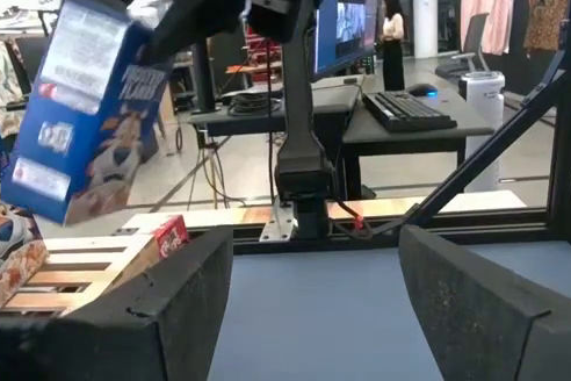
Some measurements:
For this image, determine the depth of the blue cereal box @ x=95, y=96.
1: 9.3 cm 2: 43.1 cm 3: 4.3 cm 4: 20.0 cm
4
I'm about to grab the blue cereal box @ x=95, y=96. How wide is it?
1: 7.0 cm 2: 3.3 cm 3: 15.0 cm
1
What would a ruler say the blue cereal box @ x=95, y=96 is, lengthwise?
1: 8.5 cm 2: 12.2 cm
2
